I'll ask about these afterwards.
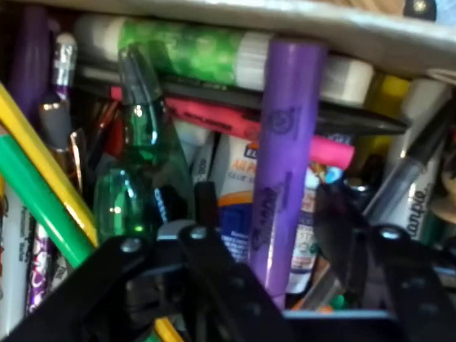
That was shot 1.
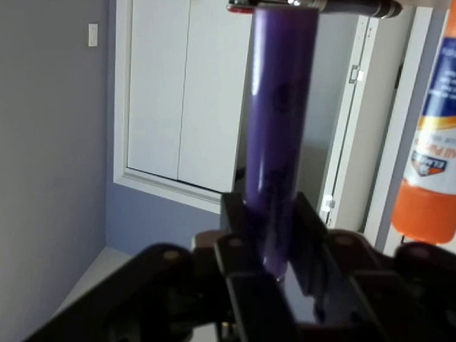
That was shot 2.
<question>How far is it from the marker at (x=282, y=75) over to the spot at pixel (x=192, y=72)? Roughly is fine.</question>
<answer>Close to 235 centimeters.</answer>
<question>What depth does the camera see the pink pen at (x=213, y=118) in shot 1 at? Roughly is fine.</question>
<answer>Maybe 17 centimeters.</answer>
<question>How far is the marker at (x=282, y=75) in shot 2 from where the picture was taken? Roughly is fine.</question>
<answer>Approximately 12 centimeters.</answer>
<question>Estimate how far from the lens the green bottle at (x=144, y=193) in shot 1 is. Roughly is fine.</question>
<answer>It's about 15 centimeters away.</answer>
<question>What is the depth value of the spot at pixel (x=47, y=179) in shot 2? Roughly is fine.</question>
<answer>Somewhere near 222 centimeters.</answer>
